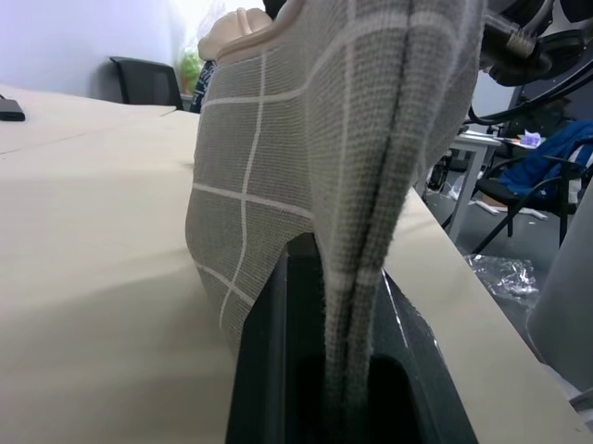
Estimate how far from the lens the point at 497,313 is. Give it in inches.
8.8 inches
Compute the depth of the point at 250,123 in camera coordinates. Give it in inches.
5.1 inches
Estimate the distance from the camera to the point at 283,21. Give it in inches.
4.6 inches
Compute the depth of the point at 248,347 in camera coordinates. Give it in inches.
2.5 inches
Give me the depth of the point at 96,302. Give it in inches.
6.5 inches
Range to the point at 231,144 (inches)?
5.4 inches
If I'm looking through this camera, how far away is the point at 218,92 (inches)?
5.8 inches
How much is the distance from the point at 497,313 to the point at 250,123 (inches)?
7.5 inches
